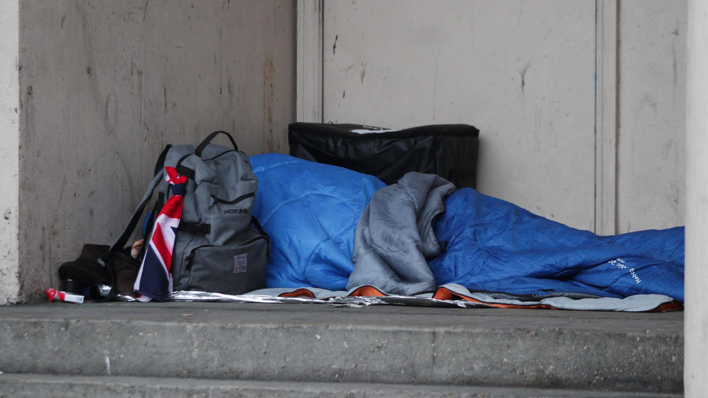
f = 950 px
Operator: How far from the camera would you say the grey backpack @ (209, 220) is?
Robot: approximately 297 cm
Operator: Which object has the greater depth, point (235, 29) or the brown leather boot @ (87, 267)?
Robot: point (235, 29)
Operator: Where along the depth axis is point (227, 127), counting from the camera?
Robot: approximately 386 cm
